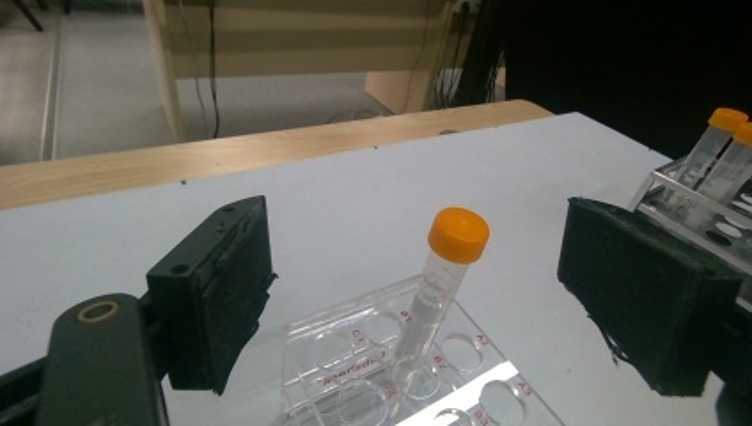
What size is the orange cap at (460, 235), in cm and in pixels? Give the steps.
Real size ≈ 2.0 cm
Edge pixels: (432, 224), (485, 245)
Apparent size = sqrt((485 - 432)^2 + (245 - 224)^2) = 57 px
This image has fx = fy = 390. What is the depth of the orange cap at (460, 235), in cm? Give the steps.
Distance from the camera = focal length * real size / apparent size = 390 * 2.0 / 57 = 13.7 cm
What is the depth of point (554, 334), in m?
0.262
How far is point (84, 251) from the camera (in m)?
0.258
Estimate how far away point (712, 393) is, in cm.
24.3
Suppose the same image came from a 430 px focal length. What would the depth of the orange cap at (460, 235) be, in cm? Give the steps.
Distance from the camera = focal length * real size / apparent size = 430 * 2.0 / 57 = 15.1 cm
